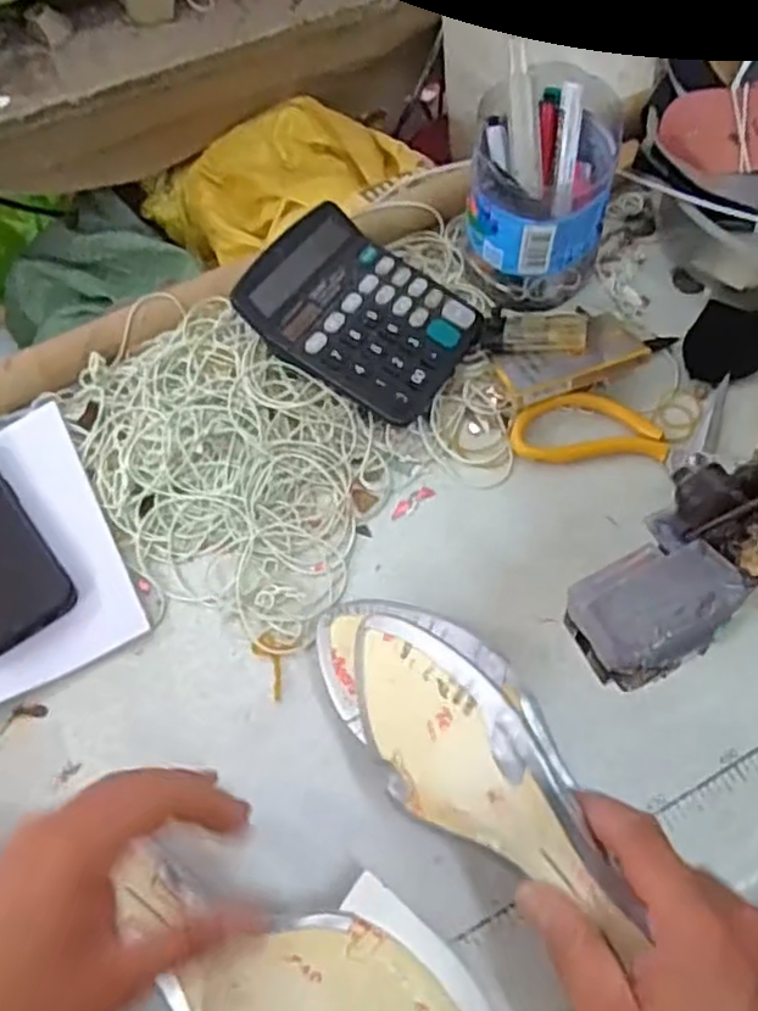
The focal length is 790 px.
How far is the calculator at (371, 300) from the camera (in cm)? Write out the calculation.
Endpoints: (264, 250), (445, 384)
Actual size ≈ 15.4 cm
Apparent size = √((445 - 264)² + (384 - 250)²) = 225 px
Depth = focal length × actual size / apparent size = 790 × 15.4 / 225 = 54.1 cm
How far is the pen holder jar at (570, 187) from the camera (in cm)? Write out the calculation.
Endpoints: (560, 62), (521, 309)
Actual size ≈ 17.3 cm
Apparent size = √((560 - 521)² + (309 - 62)²) = 250 px
Depth = focal length × actual size / apparent size = 790 × 17.3 / 250 = 54.7 cm
